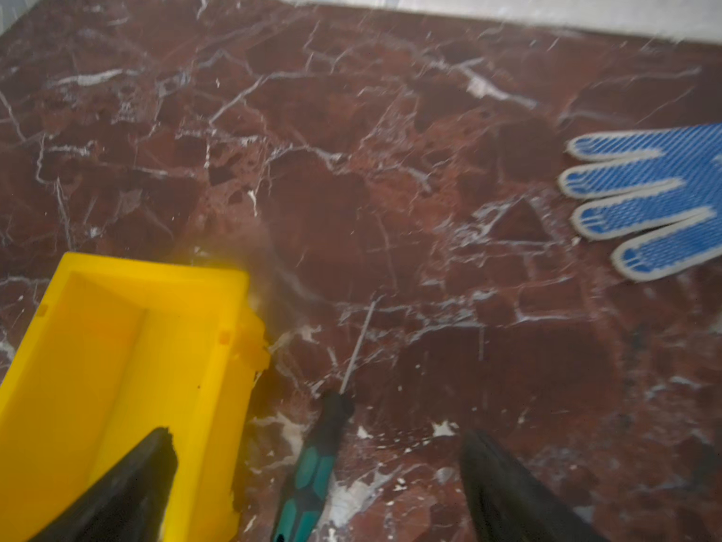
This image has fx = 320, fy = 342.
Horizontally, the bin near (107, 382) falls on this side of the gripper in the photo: left
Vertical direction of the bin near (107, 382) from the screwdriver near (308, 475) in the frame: up
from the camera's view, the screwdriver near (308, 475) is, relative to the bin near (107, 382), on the right.
